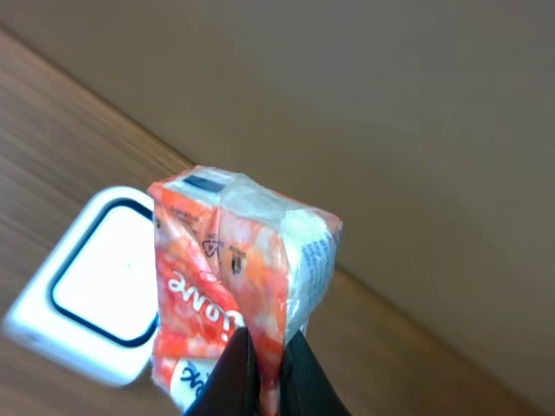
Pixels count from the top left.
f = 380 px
The distance between the lens and the white scanner located at [93, 291] is 238 mm.
Weighing point [199, 351] against point [82, 387] for camera distance, the nearer is point [199, 351].
The estimated distance from point [496, 386] to the white scanner located at [93, 291] is 521 mm.
Measured from the camera, point [145, 385] is 298 mm away.
Measured from the camera, point [106, 160] is 337 mm away.
